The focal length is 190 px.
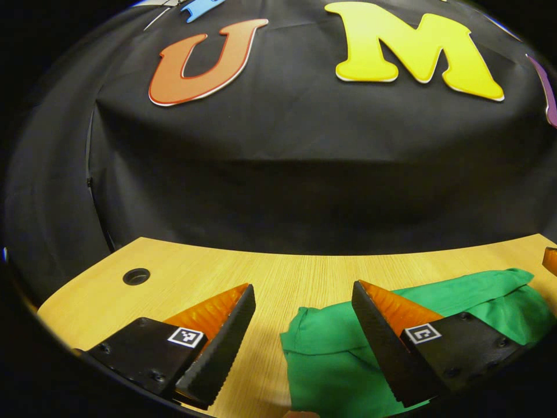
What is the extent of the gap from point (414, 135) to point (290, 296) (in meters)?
0.319

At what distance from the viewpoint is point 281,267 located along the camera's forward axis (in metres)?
0.262

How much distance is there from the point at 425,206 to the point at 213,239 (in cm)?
40.7

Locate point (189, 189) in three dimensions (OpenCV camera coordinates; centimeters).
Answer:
(-17.3, -4.3, 33.0)

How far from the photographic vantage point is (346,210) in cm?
27.8

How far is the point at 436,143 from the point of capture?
0.673 ft

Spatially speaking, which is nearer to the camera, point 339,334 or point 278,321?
point 339,334

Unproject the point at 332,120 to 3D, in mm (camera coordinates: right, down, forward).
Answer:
(76, -149, 236)

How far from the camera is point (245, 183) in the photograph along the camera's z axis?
29.9 centimetres

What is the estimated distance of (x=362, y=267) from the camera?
24.5 cm

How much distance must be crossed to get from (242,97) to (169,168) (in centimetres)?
20.7

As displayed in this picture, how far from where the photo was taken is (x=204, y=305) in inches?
4.00

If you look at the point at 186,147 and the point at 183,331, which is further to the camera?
the point at 186,147

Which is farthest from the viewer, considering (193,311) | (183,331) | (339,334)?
(339,334)

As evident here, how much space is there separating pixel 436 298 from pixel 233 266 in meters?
0.291

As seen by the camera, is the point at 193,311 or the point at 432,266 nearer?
the point at 193,311

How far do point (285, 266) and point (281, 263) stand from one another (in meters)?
0.011

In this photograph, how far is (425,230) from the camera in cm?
26.5

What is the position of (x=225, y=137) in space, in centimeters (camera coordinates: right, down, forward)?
(-8.8, -13.0, 27.5)

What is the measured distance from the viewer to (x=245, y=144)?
0.273 metres

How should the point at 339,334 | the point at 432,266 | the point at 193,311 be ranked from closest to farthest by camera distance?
the point at 193,311, the point at 339,334, the point at 432,266

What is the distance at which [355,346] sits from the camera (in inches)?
4.54

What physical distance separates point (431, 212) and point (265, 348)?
34.6cm
